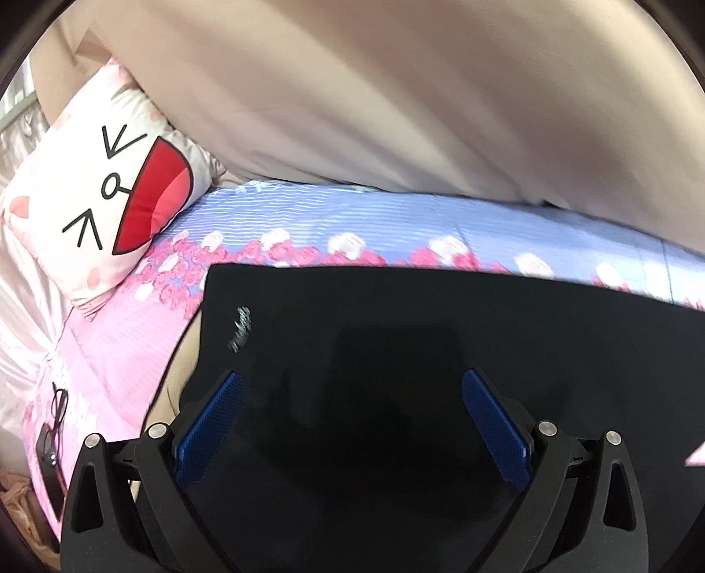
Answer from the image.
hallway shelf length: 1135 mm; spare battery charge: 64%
**Give the depth of the beige blanket @ x=397, y=88 relative to the camera.**
7.3 inches

**From where the camera sits, does point x=156, y=206 lie nearer than point x=586, y=338? Yes or no?**
no

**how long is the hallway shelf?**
the hallway shelf is 1135 mm long.

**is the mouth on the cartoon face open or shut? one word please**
open

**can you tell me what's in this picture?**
a gripper with blue pads is held over black fabric on a pink and blue floral sheet, with a white cartoon pillow on the left and beige cloth along the back.

**How far is point x=290, y=77 from me, looking through this camera?**
7.7 inches

